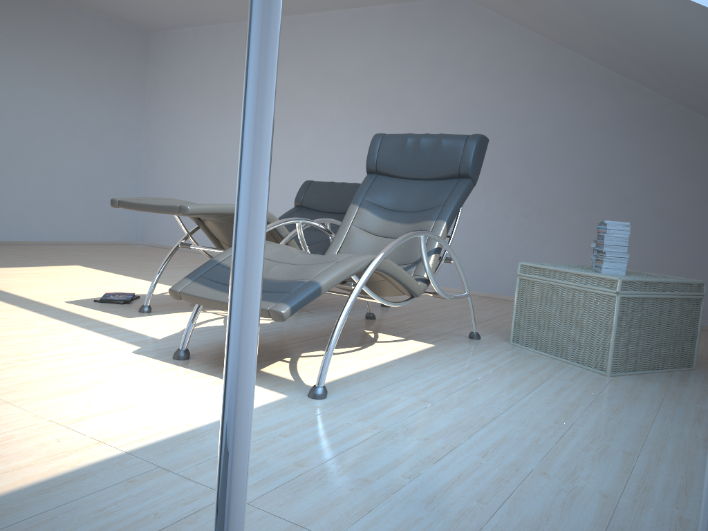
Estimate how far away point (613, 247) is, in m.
3.365
